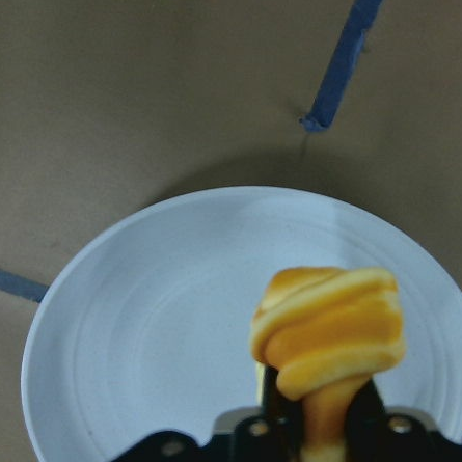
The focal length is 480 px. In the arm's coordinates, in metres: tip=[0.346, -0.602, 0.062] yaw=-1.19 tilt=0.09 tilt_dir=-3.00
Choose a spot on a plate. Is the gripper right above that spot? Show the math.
Plate: pixel (137, 350)
Where the gripper would land: (308, 309)
Gap right in the image ~ -0.080 m
Gap up in the image ~ -0.019 m
Image right, in the arm's axes = (cos(yaw), sin(yaw)) = (cos(-1.19), sin(-1.19)) = (0.372, -0.928)
Image up, in the arm's axes = (-sin(yaw), cos(yaw)) = (0.928, 0.372)
Move = gap right * image right + gap up * image up = -0.080 * (0.372, -0.928) + (-0.019) * (0.928, 0.372) = (-0.047, 0.067) m
Goal = tip + move = (0.346, -0.602) + (-0.047, 0.067) = (0.299, -0.535) m
Distance to move = sqrt((-0.047)**2 + 0.067**2) = 0.082 m
Lined up (within 0.02 m)? 0.082 >= 0.02, so no
